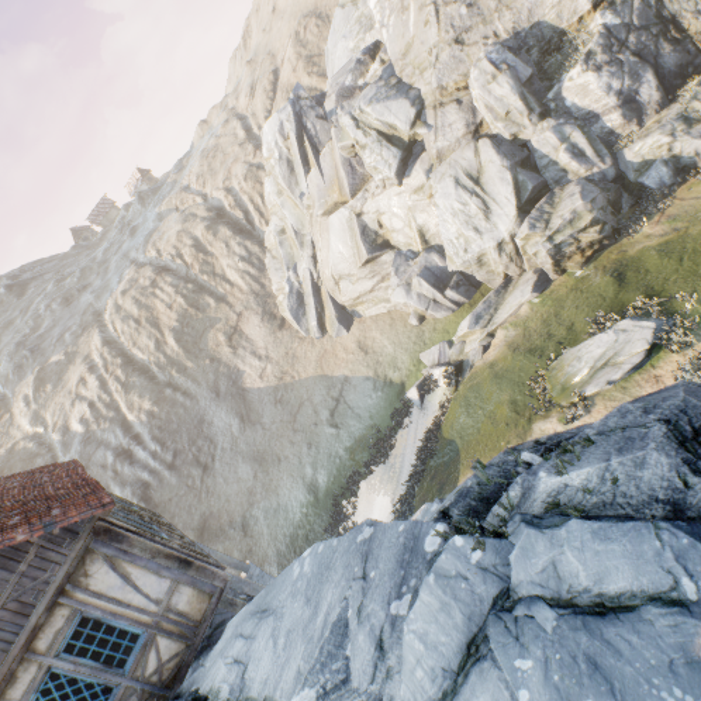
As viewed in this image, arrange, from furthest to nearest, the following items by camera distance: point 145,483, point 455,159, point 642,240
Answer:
point 145,483
point 455,159
point 642,240

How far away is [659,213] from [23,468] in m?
49.5

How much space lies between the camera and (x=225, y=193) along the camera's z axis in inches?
1719

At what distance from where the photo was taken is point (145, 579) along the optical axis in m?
8.57

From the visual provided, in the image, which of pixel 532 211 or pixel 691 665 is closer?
pixel 691 665

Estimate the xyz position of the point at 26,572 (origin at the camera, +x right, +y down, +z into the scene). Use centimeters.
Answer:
(-541, 366, 734)

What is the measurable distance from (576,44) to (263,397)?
85.2 feet

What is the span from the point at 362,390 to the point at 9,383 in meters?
49.1

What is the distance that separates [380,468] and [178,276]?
3068cm

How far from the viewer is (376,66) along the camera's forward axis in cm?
2578

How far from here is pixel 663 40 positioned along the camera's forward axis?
17.5m

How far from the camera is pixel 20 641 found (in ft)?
23.6

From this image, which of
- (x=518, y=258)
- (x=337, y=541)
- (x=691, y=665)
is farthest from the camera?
(x=518, y=258)

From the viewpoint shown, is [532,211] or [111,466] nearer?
[532,211]

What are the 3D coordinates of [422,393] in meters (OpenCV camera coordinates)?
(3.52, 2.06, 23.05)

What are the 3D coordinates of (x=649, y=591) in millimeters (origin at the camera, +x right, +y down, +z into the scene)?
(2571, 2074, 4259)

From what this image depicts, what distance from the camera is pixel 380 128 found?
2482cm

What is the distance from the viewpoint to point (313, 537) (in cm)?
2358

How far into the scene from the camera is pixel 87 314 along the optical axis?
172 ft

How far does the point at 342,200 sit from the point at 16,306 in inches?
2870

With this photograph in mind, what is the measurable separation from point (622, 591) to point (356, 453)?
67.6 feet

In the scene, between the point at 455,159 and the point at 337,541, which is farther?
the point at 455,159

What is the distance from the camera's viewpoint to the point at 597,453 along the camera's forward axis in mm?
5205
